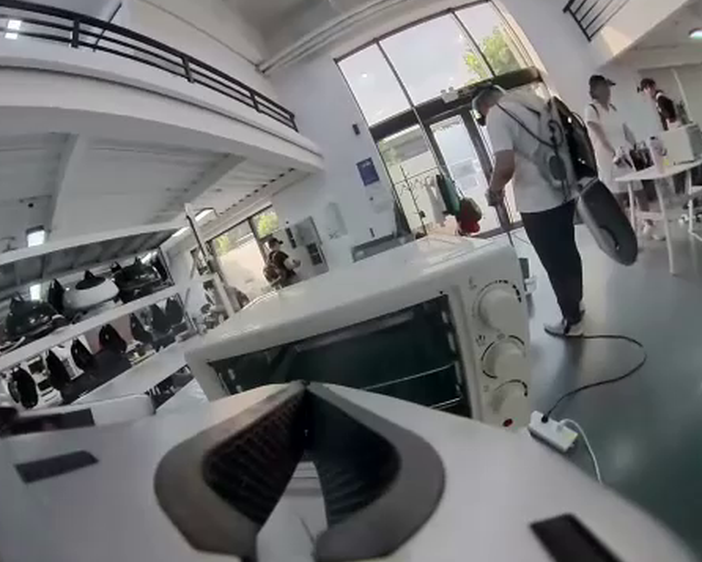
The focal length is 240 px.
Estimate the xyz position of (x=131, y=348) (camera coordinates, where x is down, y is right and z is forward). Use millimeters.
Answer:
(546, -1640, 1324)

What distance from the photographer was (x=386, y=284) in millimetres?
258

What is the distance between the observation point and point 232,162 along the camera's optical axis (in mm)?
2630

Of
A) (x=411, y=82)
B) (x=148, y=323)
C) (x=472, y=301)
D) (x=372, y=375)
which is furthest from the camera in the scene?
(x=411, y=82)

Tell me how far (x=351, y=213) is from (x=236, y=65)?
3158 millimetres

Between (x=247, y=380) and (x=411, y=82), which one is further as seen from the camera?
(x=411, y=82)

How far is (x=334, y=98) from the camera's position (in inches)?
138.86

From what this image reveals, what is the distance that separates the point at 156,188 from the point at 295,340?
354.5cm

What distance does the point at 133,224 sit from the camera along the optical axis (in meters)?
2.851

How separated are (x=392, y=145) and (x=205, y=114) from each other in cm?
296.7

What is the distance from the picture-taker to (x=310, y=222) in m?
4.123

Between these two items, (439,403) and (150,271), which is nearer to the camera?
(439,403)

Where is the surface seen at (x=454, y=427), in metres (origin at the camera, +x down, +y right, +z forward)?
(0.046, 0.034, 0.069)

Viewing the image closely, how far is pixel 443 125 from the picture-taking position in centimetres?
343.3

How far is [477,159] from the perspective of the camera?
136.71 inches

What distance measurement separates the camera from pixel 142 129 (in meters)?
1.146

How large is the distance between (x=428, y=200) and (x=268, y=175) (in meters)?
2.817
